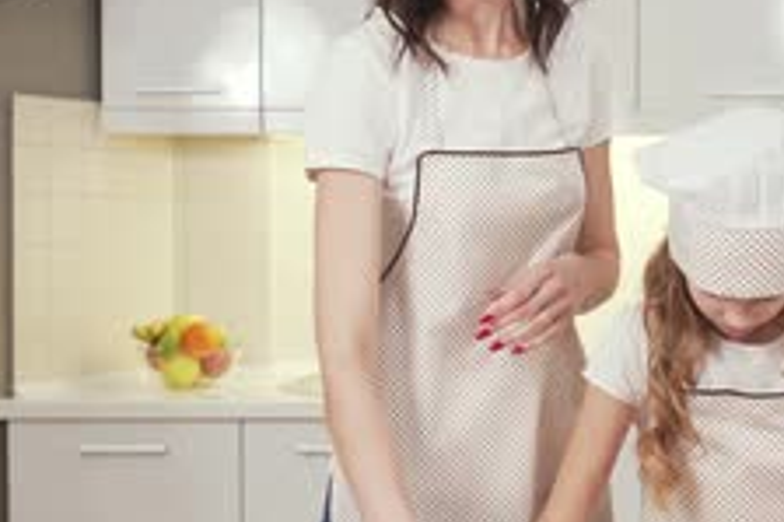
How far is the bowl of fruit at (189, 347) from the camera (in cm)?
331.2
